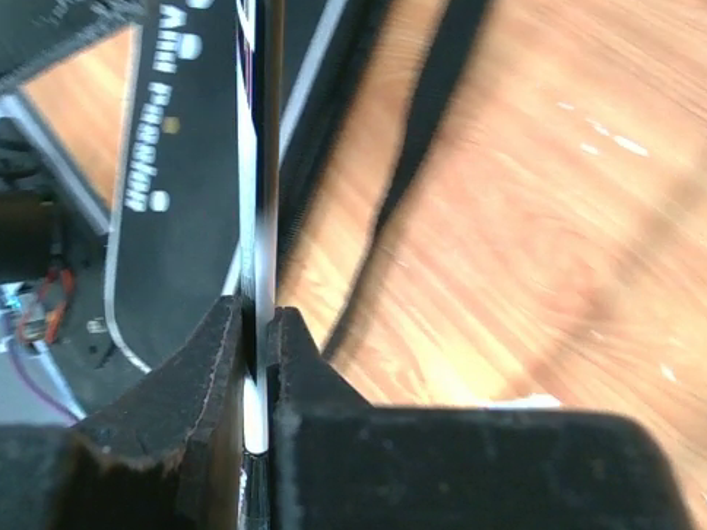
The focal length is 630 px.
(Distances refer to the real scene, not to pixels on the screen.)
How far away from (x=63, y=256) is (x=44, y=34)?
11.44 inches

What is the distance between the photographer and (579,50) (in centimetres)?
23.1

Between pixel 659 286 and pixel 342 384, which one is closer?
pixel 342 384

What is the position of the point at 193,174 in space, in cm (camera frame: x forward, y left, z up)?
(30.6, 8.0, 4.5)

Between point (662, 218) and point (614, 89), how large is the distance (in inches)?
1.87

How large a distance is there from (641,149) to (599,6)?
0.173 ft

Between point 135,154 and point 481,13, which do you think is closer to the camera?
point 481,13

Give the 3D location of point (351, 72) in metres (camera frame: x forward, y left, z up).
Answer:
(0.264, 0.001, 0.082)

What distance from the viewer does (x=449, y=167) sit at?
0.262 meters

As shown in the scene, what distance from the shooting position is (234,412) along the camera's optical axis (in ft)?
0.298

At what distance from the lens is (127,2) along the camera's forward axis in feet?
0.461

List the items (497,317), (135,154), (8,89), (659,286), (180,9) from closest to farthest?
(8,89) < (659,286) < (497,317) < (180,9) < (135,154)

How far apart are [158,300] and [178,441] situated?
0.273 m

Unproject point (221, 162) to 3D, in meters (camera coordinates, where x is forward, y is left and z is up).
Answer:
(0.295, 0.064, 0.049)

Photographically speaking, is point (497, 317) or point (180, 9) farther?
point (180, 9)

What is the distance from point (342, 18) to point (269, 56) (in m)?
0.173

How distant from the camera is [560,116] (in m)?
0.237

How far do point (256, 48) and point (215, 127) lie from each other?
0.211 m

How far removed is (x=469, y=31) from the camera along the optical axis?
249 millimetres

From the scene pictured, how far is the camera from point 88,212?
396 millimetres

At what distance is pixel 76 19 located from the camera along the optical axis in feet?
0.457

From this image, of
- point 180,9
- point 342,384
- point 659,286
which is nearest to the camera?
point 342,384

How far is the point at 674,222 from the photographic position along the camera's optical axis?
22.2 centimetres
